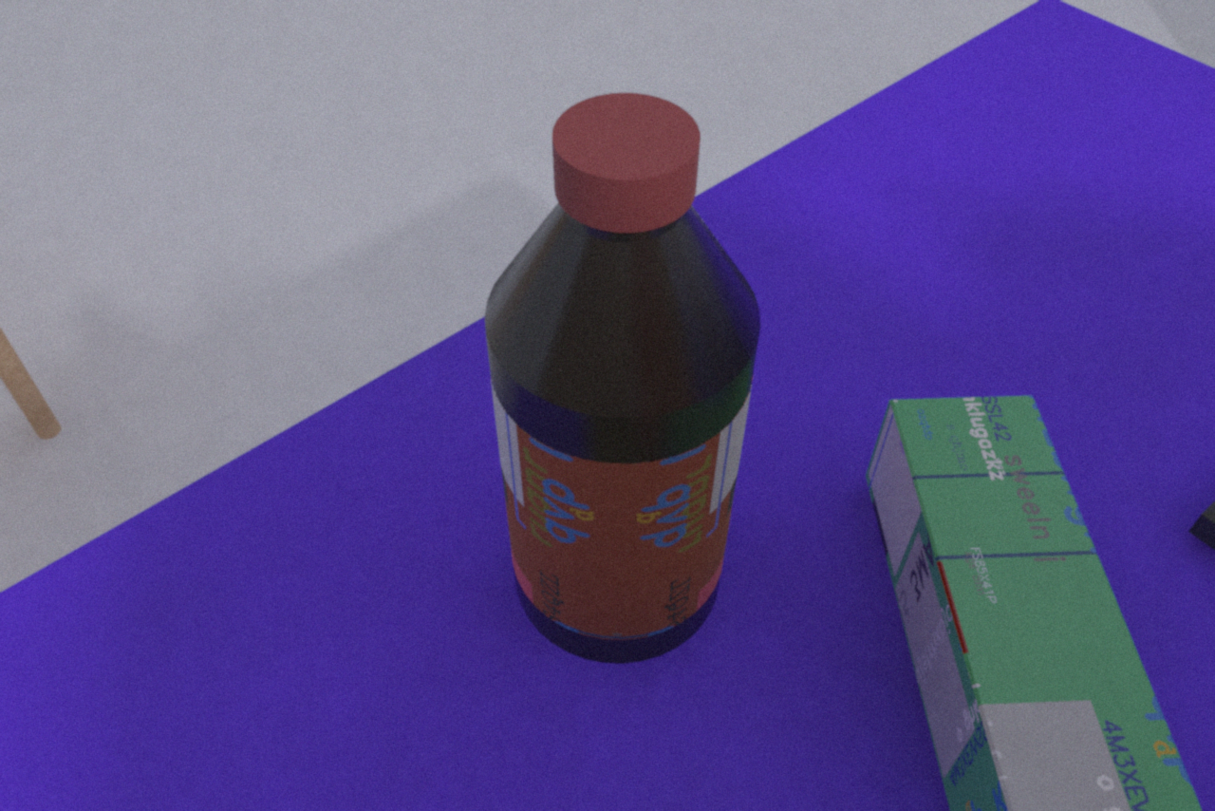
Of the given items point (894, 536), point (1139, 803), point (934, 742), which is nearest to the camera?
point (1139, 803)

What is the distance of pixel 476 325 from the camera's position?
408 millimetres

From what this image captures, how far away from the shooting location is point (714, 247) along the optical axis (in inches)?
9.18

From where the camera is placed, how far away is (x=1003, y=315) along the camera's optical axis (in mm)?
412

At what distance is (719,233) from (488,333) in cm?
22.2

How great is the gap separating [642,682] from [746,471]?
0.087 meters

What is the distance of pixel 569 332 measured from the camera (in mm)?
225

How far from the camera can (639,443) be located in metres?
0.235

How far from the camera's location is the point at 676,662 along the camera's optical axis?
31.5cm

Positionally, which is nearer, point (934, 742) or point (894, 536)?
point (934, 742)

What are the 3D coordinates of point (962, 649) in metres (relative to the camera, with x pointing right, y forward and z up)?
(0.092, 0.271, -0.063)

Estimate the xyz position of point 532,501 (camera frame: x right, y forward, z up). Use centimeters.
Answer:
(-1.9, 26.6, -2.4)

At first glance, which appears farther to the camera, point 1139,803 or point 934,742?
point 934,742

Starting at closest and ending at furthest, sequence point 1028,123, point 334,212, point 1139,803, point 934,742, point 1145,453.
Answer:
point 1139,803 → point 934,742 → point 1145,453 → point 1028,123 → point 334,212

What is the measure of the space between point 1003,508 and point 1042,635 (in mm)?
40

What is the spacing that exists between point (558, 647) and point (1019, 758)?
132 mm

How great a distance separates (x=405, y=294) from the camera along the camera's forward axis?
4.768 feet

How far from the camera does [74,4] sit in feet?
6.457

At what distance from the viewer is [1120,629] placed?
274mm

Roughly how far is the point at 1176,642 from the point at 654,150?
233mm

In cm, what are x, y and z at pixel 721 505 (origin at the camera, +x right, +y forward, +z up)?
(3.0, 27.6, -2.6)

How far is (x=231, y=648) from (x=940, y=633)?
0.207 metres

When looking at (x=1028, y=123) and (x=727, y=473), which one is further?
(x=1028, y=123)
